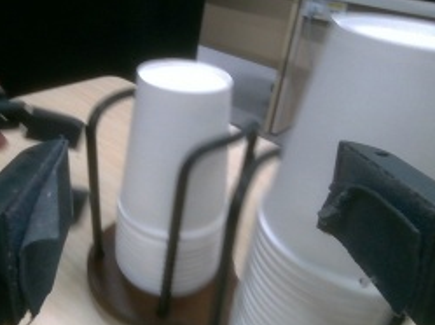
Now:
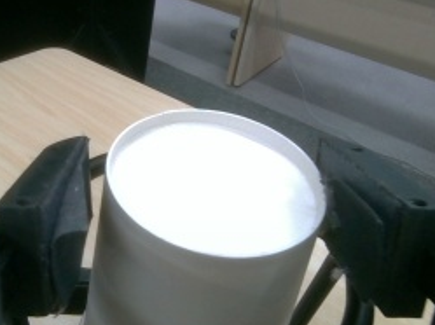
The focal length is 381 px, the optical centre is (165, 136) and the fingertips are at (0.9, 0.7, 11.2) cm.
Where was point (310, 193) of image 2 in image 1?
[225, 81]
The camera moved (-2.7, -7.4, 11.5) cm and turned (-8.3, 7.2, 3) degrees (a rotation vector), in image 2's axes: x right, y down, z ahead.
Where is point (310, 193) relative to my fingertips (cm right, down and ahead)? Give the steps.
Match in image 1: (225, 81)
Lens distortion: small
Corrected for the turn = (225, 81) rotated by (8.3, -7.2, -3) degrees = (173, 22)
Parallax in y = 22 - 193 = -171 px
Pixels from centre = 22 - 136 = -114 px
Depth = (focal length * move down - pixels from centre * move ahead) / parallax = (381 * (-7.4) - (-114) * 11.5) / (-171) = (-2819.4 - (-1311)) / (-171) = -1508.4 / (-171) = 8.8 cm
Right of the camera = (x - centre x) * depth / focal length = (310 - 165) * 8.8 / 381 = 3.3 cm
Down from the camera = (y - centre y) * depth / focal length = (193 - 136) * 8.8 / 381 = 1.3 cm
From the fingertips = (right, down, depth) - fingertips = (3.3, 1.3, 8.8) - (0.9, 0.7, 11.2) = (2.4, 0.6, -2.4) cm
Is that point where the fingertips would close? maybe
